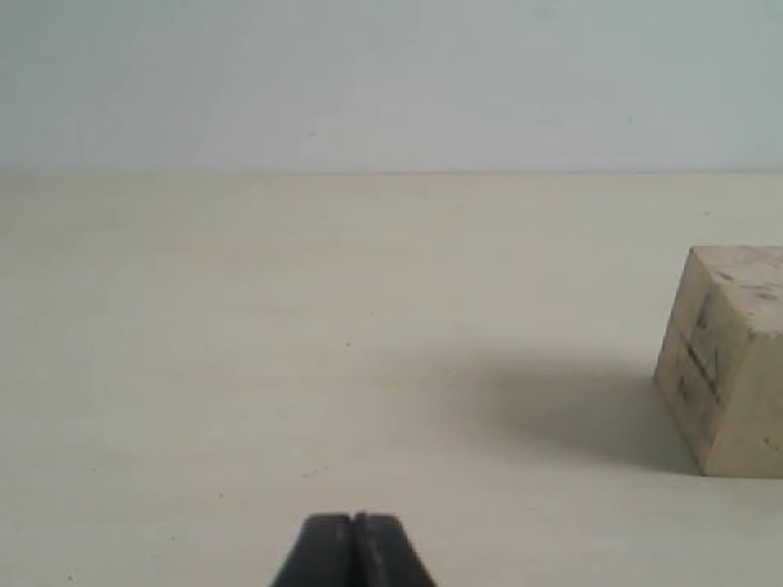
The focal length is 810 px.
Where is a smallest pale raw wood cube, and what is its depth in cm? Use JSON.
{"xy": [770, 360], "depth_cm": 32.6}
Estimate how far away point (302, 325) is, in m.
0.482
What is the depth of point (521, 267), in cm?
53.4
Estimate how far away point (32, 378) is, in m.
0.441
